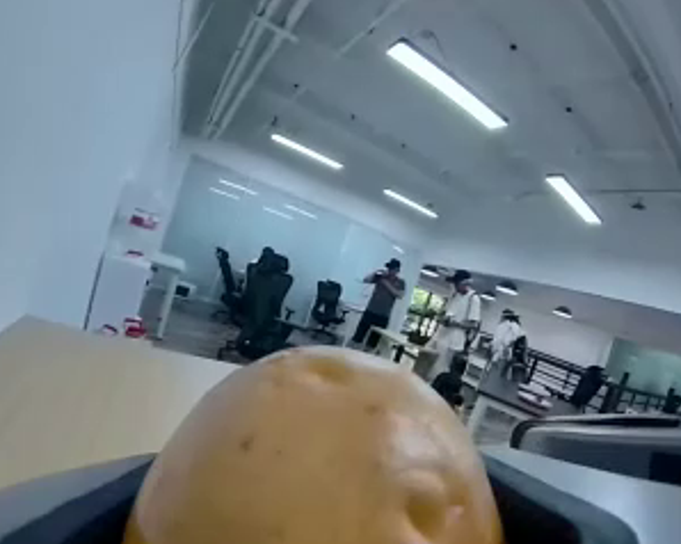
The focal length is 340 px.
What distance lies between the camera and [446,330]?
3.606 meters

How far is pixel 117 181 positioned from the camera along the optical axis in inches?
61.53

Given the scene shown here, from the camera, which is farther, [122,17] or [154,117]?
[154,117]

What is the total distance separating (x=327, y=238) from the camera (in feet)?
17.778

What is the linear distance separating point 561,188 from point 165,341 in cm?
425.4

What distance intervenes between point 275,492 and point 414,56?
8.657 ft

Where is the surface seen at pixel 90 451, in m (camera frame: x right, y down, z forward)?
(-0.381, 0.276, 0.415)

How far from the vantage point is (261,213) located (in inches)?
200.22

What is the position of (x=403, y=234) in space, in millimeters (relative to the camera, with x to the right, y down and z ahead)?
(1050, -631, 5729)

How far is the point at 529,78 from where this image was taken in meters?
2.910

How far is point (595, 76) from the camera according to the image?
96.65 inches

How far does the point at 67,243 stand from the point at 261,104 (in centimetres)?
449.3

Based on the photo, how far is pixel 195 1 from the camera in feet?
5.034

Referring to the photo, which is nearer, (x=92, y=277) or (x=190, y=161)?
(x=92, y=277)

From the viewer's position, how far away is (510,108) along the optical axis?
3475 mm

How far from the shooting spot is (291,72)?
4272 millimetres

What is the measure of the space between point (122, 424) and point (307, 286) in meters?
4.882

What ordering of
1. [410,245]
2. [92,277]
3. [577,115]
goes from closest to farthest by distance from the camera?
1. [92,277]
2. [577,115]
3. [410,245]

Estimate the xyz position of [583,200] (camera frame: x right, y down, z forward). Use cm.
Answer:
(258.9, -77.5, 327.8)

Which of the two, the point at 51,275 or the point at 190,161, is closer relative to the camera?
the point at 51,275

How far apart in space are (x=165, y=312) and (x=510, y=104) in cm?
420.9

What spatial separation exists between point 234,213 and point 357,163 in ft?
6.695

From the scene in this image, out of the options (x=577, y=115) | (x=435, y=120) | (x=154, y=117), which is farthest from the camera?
(x=435, y=120)
